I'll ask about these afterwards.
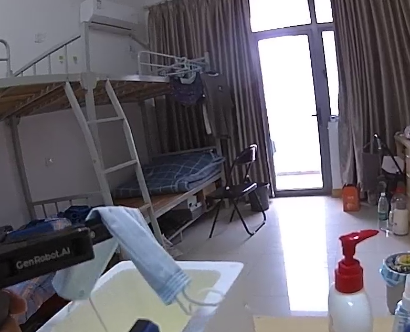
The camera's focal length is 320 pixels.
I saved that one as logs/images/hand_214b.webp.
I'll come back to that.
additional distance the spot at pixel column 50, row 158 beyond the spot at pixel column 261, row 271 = 0.6 m
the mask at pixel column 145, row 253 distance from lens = 0.2 m
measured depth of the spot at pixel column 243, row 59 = 3.6 m
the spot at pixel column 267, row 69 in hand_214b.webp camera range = 3.7 m
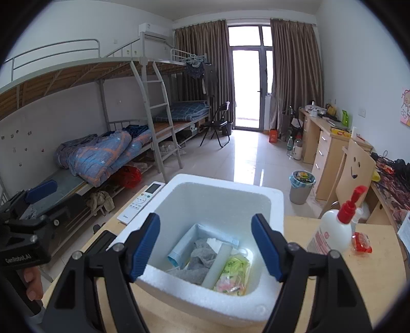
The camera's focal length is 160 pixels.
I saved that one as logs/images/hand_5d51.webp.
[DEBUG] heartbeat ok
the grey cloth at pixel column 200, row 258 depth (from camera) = 0.2 m
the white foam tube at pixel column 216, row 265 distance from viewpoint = 0.2 m
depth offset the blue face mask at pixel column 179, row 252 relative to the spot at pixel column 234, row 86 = -2.8 m
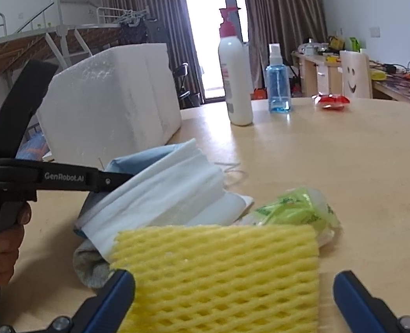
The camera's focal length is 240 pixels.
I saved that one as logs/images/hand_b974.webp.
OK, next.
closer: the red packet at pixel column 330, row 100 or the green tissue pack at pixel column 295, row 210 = The green tissue pack
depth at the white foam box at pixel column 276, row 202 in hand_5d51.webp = 0.2 m
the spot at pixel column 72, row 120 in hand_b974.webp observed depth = 0.3 m
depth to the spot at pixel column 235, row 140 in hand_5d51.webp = 2.9 m
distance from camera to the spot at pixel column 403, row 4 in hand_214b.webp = 2.7 m
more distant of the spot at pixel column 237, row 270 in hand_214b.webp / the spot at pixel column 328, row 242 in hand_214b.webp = The spot at pixel column 328, row 242 in hand_214b.webp
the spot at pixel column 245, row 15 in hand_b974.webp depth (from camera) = 3.1 m
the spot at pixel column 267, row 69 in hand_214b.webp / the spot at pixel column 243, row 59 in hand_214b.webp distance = 0.3 m
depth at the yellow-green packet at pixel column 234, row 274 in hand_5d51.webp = 0.2 m
